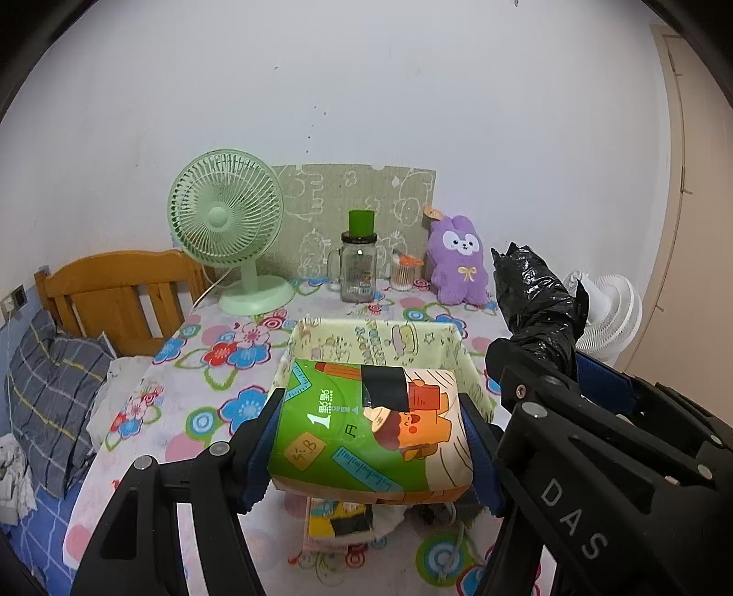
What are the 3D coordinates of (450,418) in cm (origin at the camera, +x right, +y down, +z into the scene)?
(3.0, 3.6, 9.7)

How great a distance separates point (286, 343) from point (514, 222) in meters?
0.653

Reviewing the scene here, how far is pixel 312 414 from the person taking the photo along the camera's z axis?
3.81 inches

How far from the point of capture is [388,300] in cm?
60.8

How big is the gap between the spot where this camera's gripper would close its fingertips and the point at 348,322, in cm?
20.8

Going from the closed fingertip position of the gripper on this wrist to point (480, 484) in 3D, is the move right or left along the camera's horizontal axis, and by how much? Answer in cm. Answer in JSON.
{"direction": "right", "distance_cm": 3.4}

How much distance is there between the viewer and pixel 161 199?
53.7 cm

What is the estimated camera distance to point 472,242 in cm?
60.1

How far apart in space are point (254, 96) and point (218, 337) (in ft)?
1.781

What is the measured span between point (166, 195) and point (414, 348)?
0.707 m

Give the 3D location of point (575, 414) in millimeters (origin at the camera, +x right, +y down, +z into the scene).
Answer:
(56, 26, 59)

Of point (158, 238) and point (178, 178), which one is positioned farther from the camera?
point (158, 238)

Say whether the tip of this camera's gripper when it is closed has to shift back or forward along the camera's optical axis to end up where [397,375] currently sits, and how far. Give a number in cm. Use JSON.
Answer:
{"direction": "back", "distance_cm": 2.0}

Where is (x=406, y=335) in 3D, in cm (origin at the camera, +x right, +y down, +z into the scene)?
(4.5, 1.8, 34.1)

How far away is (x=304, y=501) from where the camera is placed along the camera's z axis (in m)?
0.231

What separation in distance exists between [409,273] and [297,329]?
1.237 ft

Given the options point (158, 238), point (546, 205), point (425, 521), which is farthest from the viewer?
point (546, 205)

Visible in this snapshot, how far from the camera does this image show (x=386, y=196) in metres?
0.619

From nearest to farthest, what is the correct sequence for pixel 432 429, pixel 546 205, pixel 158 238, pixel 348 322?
pixel 432 429
pixel 348 322
pixel 158 238
pixel 546 205

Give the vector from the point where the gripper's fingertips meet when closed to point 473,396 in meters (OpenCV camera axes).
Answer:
(0.100, 0.038, 0.120)

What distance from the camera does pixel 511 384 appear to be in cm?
9.9

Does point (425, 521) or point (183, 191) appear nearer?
point (425, 521)

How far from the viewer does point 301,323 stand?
32.9 centimetres

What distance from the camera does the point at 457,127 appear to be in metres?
0.535

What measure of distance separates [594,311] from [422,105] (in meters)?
0.706

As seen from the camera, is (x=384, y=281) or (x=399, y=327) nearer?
(x=399, y=327)

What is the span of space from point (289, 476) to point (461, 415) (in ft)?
0.216
